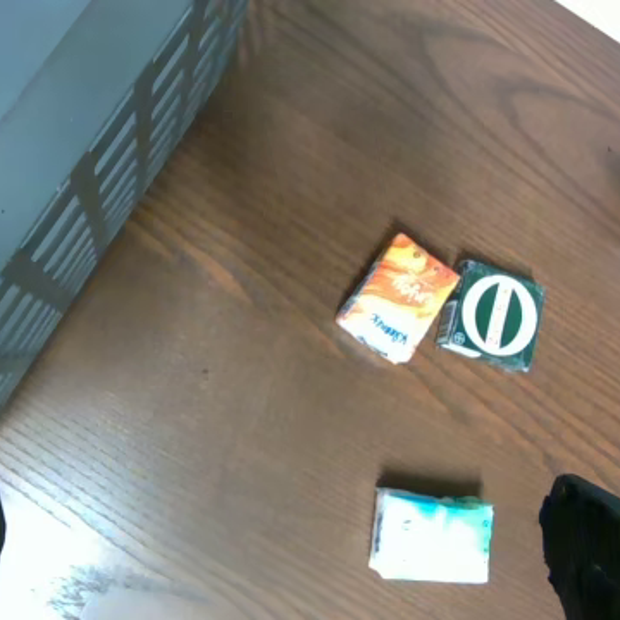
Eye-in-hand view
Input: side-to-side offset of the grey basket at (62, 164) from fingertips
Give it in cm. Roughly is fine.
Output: left: 6 centimetres
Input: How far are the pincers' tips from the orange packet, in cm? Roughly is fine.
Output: ~29 centimetres
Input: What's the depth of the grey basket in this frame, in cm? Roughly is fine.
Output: ~18 centimetres
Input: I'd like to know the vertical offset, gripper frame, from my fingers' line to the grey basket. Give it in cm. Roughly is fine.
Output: up: 4 centimetres
